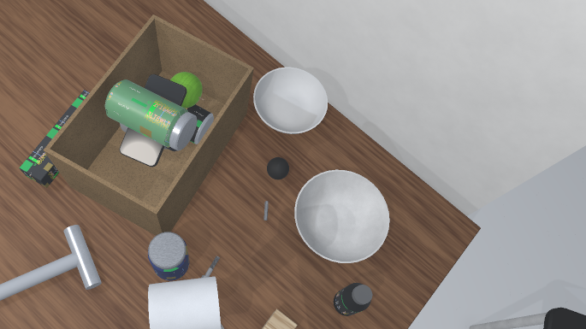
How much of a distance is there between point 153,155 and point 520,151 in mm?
681

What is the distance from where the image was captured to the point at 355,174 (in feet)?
3.163

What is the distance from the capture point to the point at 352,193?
38.82 inches

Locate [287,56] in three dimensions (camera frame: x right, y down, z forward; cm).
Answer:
(-1.3, -27.3, 131.0)

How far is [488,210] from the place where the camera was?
196.2 cm

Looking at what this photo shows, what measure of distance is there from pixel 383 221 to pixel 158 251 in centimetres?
40.7

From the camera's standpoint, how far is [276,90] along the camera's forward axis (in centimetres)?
105.4

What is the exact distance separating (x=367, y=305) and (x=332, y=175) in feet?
0.811

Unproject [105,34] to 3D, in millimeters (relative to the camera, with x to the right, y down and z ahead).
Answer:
(-386, -268, 1051)

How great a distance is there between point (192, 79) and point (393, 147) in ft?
1.890

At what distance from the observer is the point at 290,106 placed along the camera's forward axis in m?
1.050

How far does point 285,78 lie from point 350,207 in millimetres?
293

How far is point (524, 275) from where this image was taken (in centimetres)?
188.7

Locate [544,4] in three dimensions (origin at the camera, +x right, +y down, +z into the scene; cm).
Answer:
(36.0, -22.9, 75.8)

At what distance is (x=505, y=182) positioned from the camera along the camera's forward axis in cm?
109.1

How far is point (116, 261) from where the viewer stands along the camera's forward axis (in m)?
0.886

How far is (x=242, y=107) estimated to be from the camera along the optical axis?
3.145 feet
